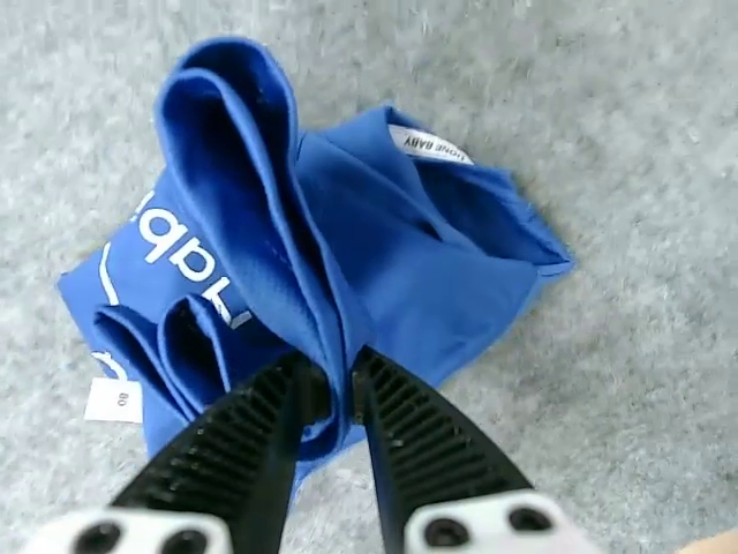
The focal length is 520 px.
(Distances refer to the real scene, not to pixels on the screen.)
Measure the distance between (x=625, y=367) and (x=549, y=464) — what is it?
5.3 cm

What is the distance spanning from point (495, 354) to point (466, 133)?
9.5cm

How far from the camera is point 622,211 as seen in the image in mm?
219

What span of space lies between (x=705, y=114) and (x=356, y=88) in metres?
0.142

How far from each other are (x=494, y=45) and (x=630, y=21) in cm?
5.5

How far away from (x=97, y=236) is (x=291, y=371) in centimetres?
15.6

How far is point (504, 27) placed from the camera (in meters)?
0.214

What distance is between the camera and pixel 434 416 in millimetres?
101

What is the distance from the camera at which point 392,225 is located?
19.2 centimetres

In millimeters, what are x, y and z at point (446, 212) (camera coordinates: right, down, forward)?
(39, -25, 222)

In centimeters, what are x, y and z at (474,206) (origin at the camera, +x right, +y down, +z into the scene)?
(5.1, -2.8, 22.1)

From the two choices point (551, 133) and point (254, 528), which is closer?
point (254, 528)

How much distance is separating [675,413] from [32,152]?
0.301 m

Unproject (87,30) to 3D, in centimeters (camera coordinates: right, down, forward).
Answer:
(-11.4, -10.4, 22.5)

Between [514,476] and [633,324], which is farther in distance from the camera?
[633,324]

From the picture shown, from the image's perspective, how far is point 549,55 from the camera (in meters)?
0.214

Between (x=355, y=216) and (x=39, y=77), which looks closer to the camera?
(x=355, y=216)

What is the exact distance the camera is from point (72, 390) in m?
0.245

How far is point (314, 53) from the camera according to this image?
0.719ft

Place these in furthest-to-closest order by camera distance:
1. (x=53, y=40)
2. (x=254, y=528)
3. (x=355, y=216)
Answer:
(x=53, y=40)
(x=355, y=216)
(x=254, y=528)

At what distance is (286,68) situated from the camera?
0.220m

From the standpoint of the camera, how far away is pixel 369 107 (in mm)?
220

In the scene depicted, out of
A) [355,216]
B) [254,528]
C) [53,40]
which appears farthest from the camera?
[53,40]
